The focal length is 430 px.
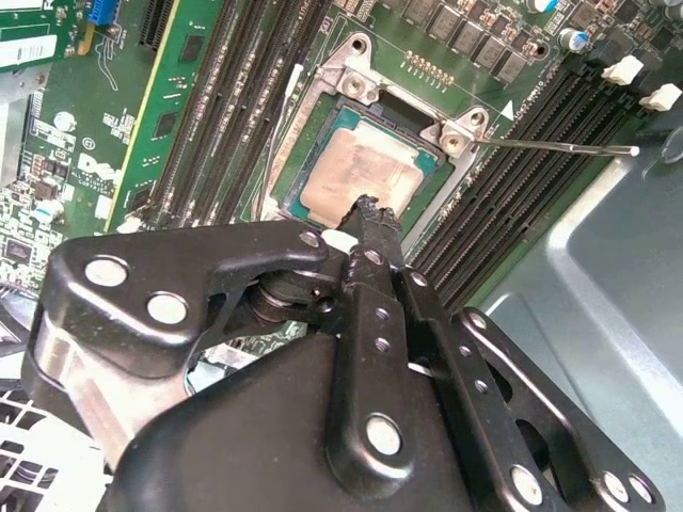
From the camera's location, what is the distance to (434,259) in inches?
8.18

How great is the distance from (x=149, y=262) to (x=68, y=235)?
0.161m

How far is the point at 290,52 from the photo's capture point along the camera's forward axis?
159mm

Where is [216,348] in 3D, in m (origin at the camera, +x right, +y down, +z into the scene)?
(-0.070, 0.053, 0.240)

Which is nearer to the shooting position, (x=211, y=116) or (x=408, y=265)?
(x=211, y=116)

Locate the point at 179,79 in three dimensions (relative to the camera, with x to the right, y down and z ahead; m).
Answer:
(-0.056, -0.062, 0.149)

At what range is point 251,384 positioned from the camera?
6.6cm

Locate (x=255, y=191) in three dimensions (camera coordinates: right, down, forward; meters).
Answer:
(-0.037, -0.028, 0.189)

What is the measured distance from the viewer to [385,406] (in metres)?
0.067

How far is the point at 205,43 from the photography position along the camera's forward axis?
15.2 cm

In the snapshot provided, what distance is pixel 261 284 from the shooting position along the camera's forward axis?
10.7 centimetres

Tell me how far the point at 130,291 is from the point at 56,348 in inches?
0.56

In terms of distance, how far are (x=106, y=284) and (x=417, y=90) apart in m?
0.140

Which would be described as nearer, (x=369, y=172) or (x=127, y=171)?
(x=127, y=171)

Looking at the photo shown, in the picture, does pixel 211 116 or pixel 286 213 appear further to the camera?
pixel 286 213

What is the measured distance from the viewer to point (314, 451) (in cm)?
6.1

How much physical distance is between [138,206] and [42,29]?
6.9 cm

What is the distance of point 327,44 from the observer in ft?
0.518

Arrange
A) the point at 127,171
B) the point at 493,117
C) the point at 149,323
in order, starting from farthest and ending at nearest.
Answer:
1. the point at 493,117
2. the point at 127,171
3. the point at 149,323

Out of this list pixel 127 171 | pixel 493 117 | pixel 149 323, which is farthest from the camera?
pixel 493 117

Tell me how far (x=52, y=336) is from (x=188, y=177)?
0.424ft

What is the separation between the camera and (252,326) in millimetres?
105

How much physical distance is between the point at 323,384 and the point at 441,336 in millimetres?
35
